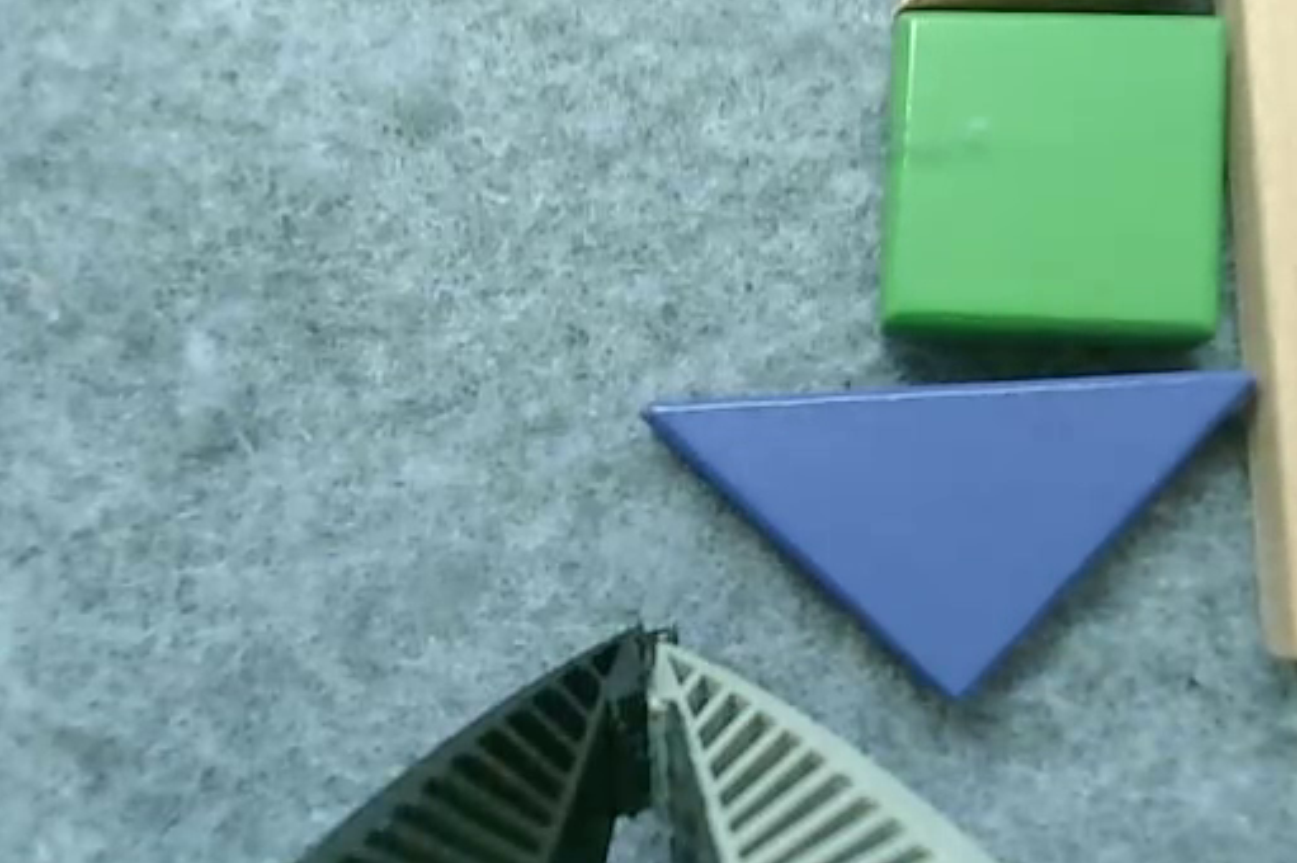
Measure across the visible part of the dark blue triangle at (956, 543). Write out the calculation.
Actual span ≈ 3.1 cm
Opposite edges: (948, 387), (965, 691)
Apparent span = √((965 - 948)² + (691 - 387)²) = 304 px
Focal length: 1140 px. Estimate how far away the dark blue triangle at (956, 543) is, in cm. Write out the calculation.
Depth = focal length · actual span / apparent span = 1140 · 3.1 / 304 = 11.6 cm
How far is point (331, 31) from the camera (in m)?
0.134
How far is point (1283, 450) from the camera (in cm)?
11.5
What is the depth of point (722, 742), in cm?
10.4
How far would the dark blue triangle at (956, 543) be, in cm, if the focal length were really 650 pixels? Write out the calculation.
Depth = focal length · actual span / apparent span = 650 · 3.1 / 304 = 6.6 cm
